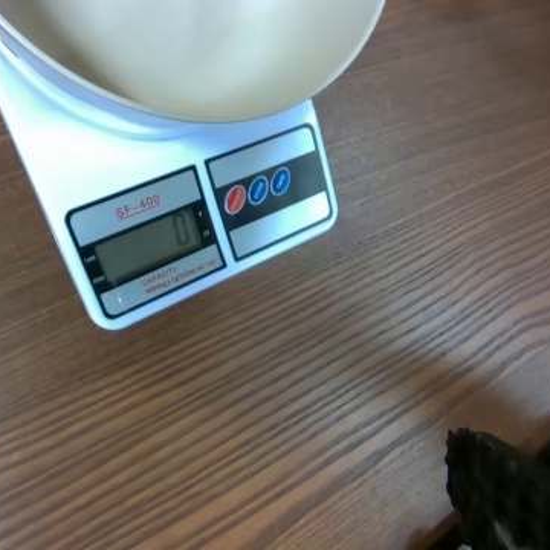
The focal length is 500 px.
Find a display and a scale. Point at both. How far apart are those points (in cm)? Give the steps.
Display: pixel (153, 245), depth ≈ 24.1 cm
Scale: pixel (179, 200), depth ≈ 24.3 cm
Offset in the image plane ≈ 2.5 cm
Depth offset = 24.3 - 24.1 = 0.2 cm
Straight-line distance = sqrt(offset in the image plane^2 + depth offset^2) = sqrt(2.5^2 + 0.2^2) = 2.5 cm
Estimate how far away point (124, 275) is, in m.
0.237
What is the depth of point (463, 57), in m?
0.341
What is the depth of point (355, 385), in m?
0.320
